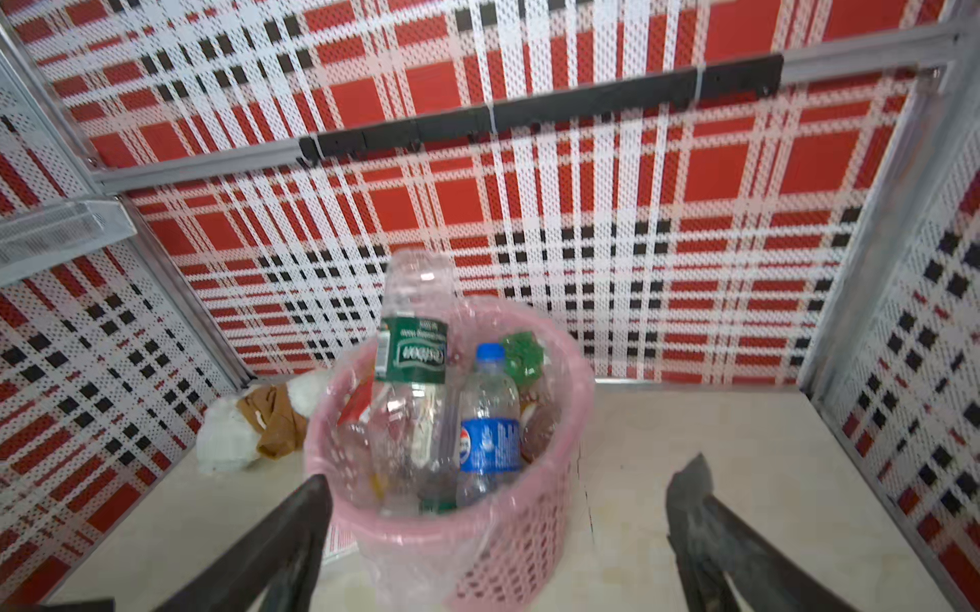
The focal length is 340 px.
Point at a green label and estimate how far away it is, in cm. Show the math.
Location: (410, 360)
Edges: (377, 348), (446, 352)
Span in the image = √((446 − 377)² + (352 − 348)²) = 69 px
Physical span ≈ 6.0 cm
Distance from the camera = focal length × physical span ÷ span in the image = 340 × 6.0 ÷ 69 = 29.6 cm
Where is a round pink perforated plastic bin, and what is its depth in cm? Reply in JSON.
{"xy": [471, 544], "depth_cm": 22.3}
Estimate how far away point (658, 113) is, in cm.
42.5
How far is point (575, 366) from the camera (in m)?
0.322
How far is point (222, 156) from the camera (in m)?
0.526
